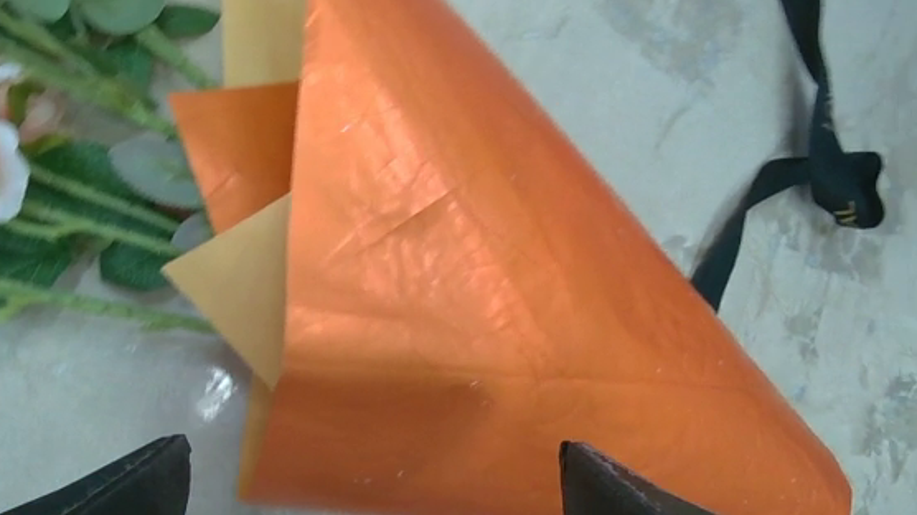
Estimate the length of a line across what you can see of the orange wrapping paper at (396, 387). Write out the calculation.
Actual span ~ 16.1 cm
Edges: (264, 500), (617, 200)
Span in the image = sqrt((617 - 264)**2 + (500 - 200)**2) = 463 px
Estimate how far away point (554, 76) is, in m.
0.329
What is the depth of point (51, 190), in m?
0.236
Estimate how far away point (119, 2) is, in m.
0.253
